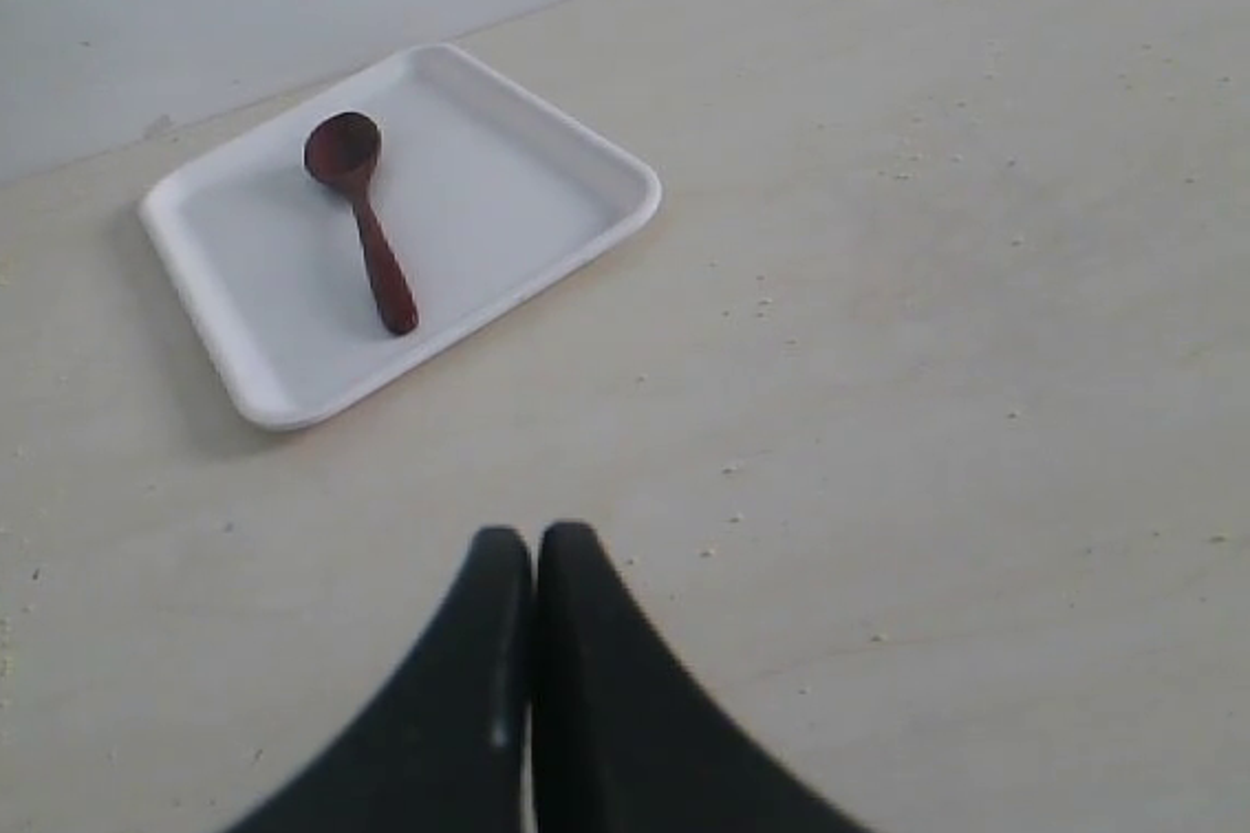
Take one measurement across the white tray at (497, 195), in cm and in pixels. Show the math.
True span ≈ 19.8 cm
Opposite edges: (197, 323), (571, 121)
Span in pixels = √((571 − 197)² + (323 − 121)²) = 425 px
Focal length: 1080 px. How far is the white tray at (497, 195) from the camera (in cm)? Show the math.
Depth = focal length × true span ÷ span in pixels = 1080 × 19.8 ÷ 425 = 50.3 cm
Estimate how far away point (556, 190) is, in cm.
49.7
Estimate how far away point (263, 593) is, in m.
0.363
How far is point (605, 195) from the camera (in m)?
0.481
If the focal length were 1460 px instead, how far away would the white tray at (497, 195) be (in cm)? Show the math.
Depth = focal length × true span ÷ span in pixels = 1460 × 19.8 ÷ 425 = 68.0 cm
